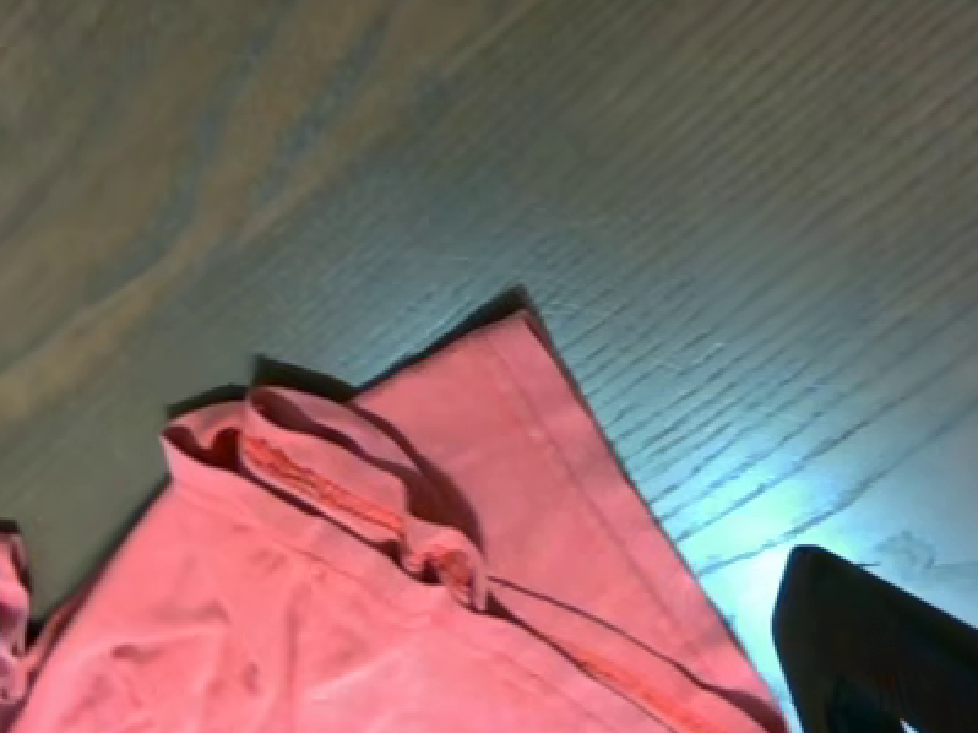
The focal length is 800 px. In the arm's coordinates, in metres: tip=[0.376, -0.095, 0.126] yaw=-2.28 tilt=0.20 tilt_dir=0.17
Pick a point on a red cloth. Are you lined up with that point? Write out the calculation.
Red cloth: pixel (393, 594)
Where the gripper would land: (455, 304)
Error right in the image: about -0.016 m
Error up in the image: about -0.094 m
Image right, in the arm's axes = (cos(yaw), sin(yaw)) = (cos(-2.28), sin(-2.28)) = (-0.651, -0.759)
Image up, in the arm's axes = (-sin(yaw), cos(yaw)) = (0.759, -0.651)
Move = error right * image right + error up * image up = -0.016 * (-0.651, -0.759) + (-0.094) * (0.759, -0.651) = (-0.061, 0.073) m
New position = tip + move = (0.376, -0.095) + (-0.061, 0.073) = (0.315, -0.022) m
Distance to move = sqrt((-0.061)^2 + 0.073^2) = 0.095 m
Lined up (within 0.02 m)? 0.095 >= 0.02, so no
